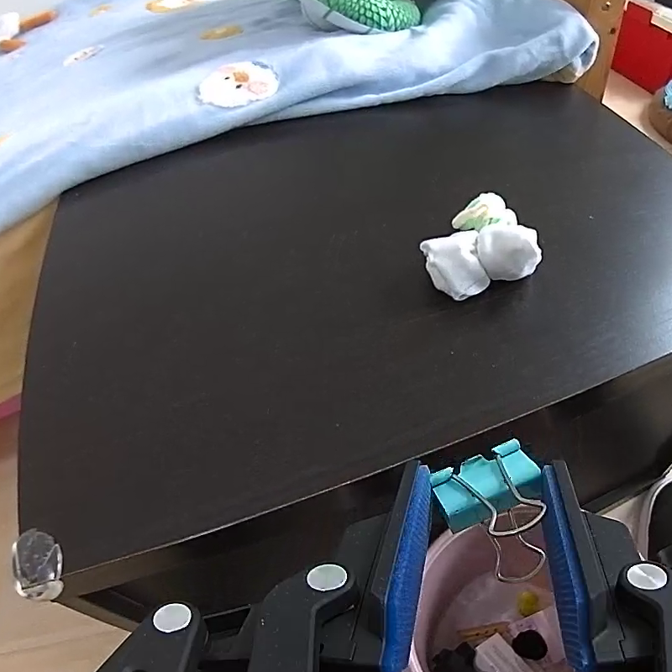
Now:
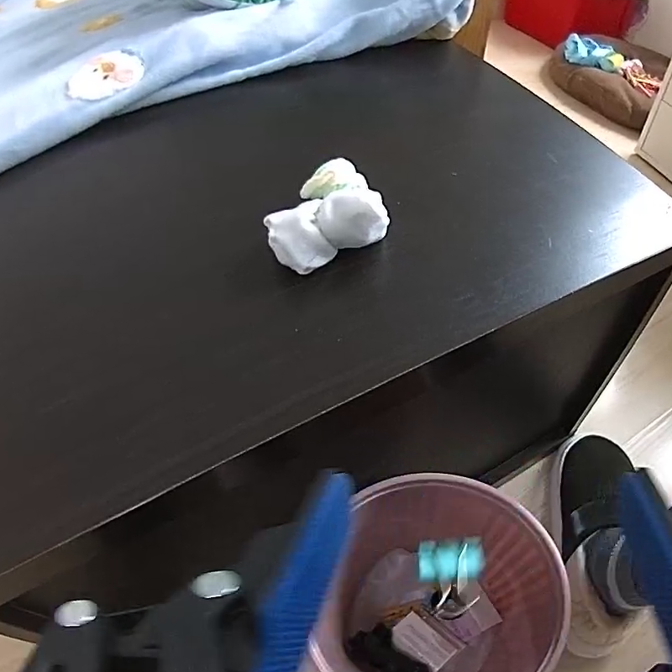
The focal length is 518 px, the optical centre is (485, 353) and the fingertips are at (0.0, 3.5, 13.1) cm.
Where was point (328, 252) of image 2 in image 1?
[483, 282]
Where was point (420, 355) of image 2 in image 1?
[568, 388]
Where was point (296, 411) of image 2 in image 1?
[450, 430]
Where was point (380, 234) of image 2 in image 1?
[531, 270]
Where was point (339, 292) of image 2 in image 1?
[491, 321]
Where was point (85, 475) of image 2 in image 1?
[217, 475]
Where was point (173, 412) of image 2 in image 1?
[321, 421]
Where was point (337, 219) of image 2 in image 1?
[496, 252]
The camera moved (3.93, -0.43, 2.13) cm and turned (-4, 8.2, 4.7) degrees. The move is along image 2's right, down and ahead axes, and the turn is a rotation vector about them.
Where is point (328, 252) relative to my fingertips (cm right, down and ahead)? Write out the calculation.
Match in image 1: (483, 282)
Lens distortion: too large to triangulate
Depth ≈ 28.2 cm
Right of the camera ≈ -9.0 cm
Down from the camera ≈ -5.8 cm
From the fingertips = (right, down, depth) − fingertips = (-9.0, -5.8, 28.2) − (0.0, 3.5, 13.1) = (-9.0, -9.3, 15.1) cm
If I closed now, would that point be between the fingertips? no
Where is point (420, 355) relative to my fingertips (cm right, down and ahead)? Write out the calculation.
Match in image 1: (568, 388)
Lens distortion: small
Without the rotation = (568, 388) rotated by (4, -8.2, -4.7) degrees = (494, 348)
Shift in x = 494 − 420 = 74 px
Pixels from centre = 494 − 485 = 9 px
Depth = (focal length × move right − pixels from centre × move ahead) / shift = (518 × 3.93 − 9 × 2.13) / 74 = (2035.74 − 19.17) / 74 = 2016.57 / 74 = 27.3 cm
Right of the camera = (x − centre x) × depth / focal length = (420 − 485) × 27.3 / 518 = -3.4 cm
Down from the camera = (y − centre y) × depth / focal length = (355 − 353) × 27.3 / 518 = 0.1 cm
From the fingertips = (right, down, depth) − fingertips = (-3.4, 0.1, 27.3) − (0.0, 3.5, 13.1) = (-3.4, -3.4, 14.2) cm
If I closed now, would that point be between the fingertips? no
